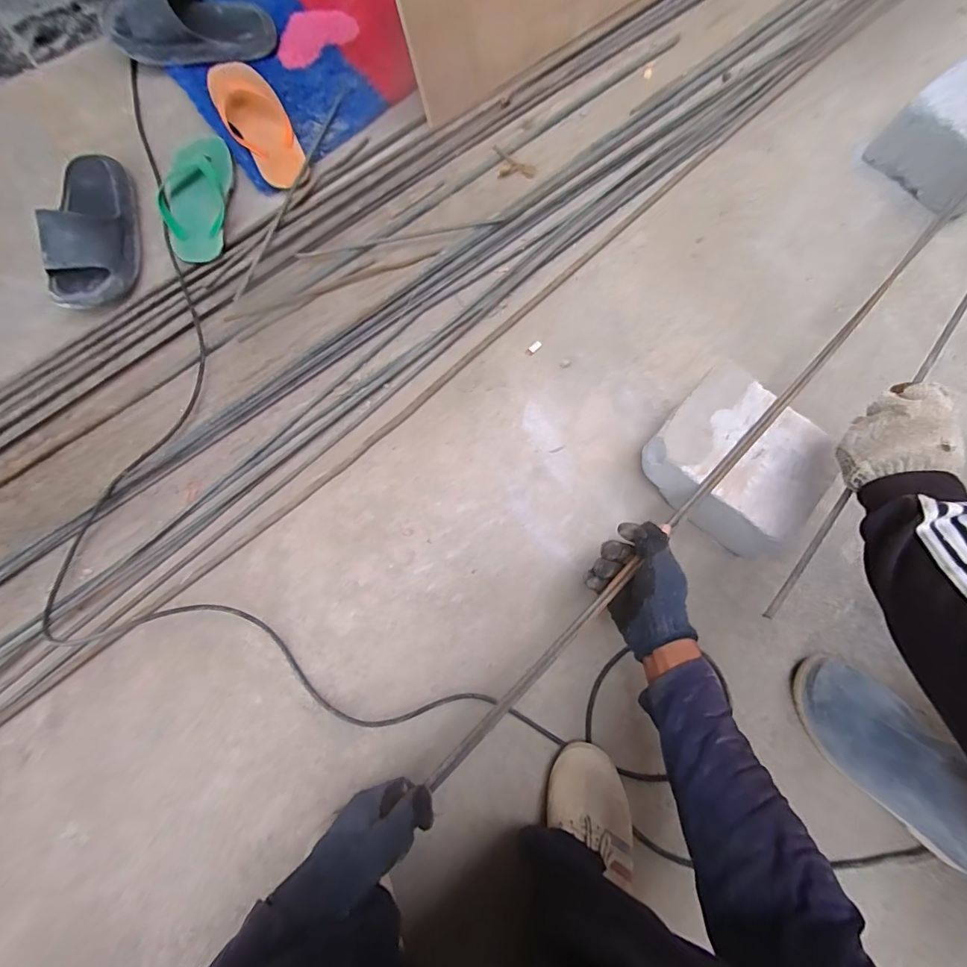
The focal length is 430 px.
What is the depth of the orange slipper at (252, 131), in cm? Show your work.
Opposite edges: (217, 64), (289, 189)
Physical span across the line of sight ≈ 24.6 cm
Apparent span = √((289 − 217)² + (189 − 64)²) = 144 px
Distance from the camera = focal length × physical span ÷ apparent span = 430 × 24.6 ÷ 144 = 73.5 cm
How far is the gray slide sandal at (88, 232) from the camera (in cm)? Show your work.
Opposite edges: (86, 154), (86, 311)
Physical span across the line of sight ≈ 24.2 cm
Apparent span = 311 − 154 = 157 px
Distance from the camera = focal length × physical span ÷ apparent span = 430 × 24.2 ÷ 157 = 66.3 cm
